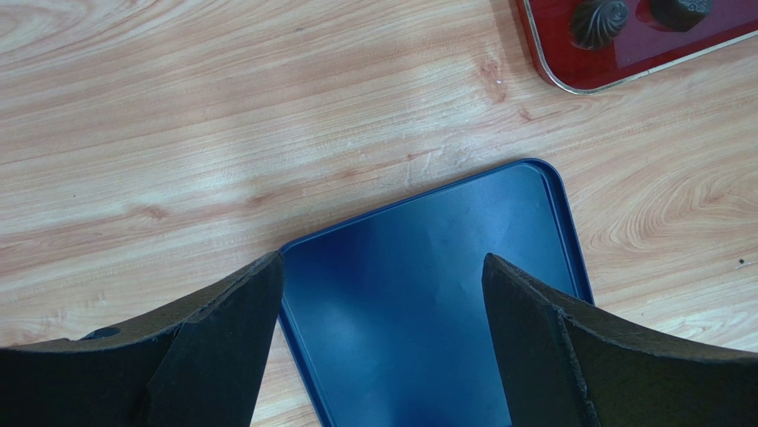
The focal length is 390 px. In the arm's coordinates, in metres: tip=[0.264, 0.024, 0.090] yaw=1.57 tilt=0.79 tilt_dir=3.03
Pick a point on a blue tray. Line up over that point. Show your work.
Blue tray: at (426, 302)
Going straight down, the gripper lands at: (368, 236)
Gap right in the image ≈ 0.037 m
Gap up in the image ≈ -0.043 m
Image right, in the arm's axes = (cos(yaw), sin(yaw)) = (cos(1.57), sin(1.57)) = (0.001, 1.000)
Image up, in the arm's axes = (-sin(yaw), cos(yaw)) = (-1.000, 0.001)
Move = gap right × image right + gap up × image up = 0.037 × (0.001, 1.000) + (-0.043) × (-1.000, 0.001) = (0.043, 0.037) m
Goal = tip + move = (0.264, 0.024) + (0.043, 0.037) = (0.307, 0.061) m
Length of the move = √(0.043² + 0.037²) = 0.057 m
Lined up before the move (within 0.02 m)? 0.057 ≥ 0.02, so no
